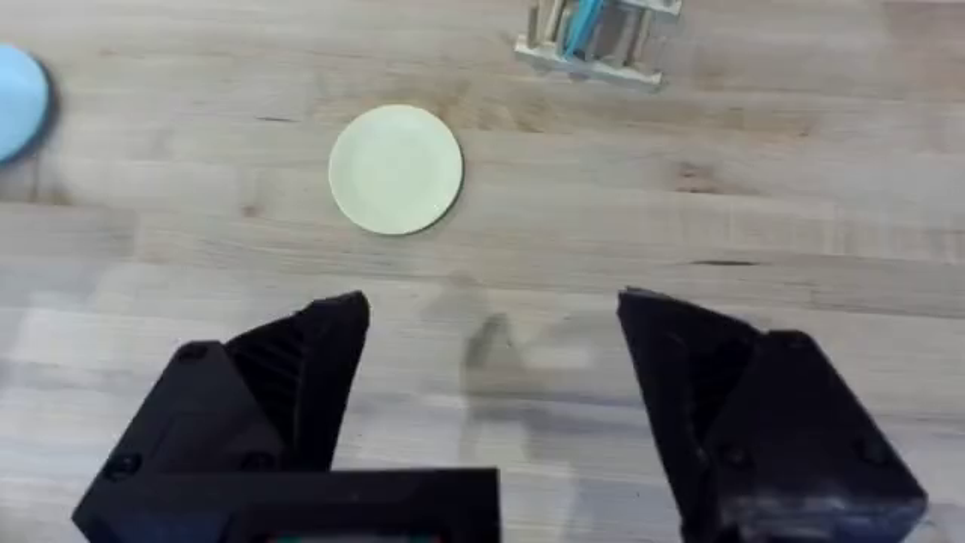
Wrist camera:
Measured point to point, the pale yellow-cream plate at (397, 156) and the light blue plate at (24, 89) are 348 millimeters apart.
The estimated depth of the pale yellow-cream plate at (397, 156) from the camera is 476 millimeters.
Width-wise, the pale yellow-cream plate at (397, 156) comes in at 116 millimeters.
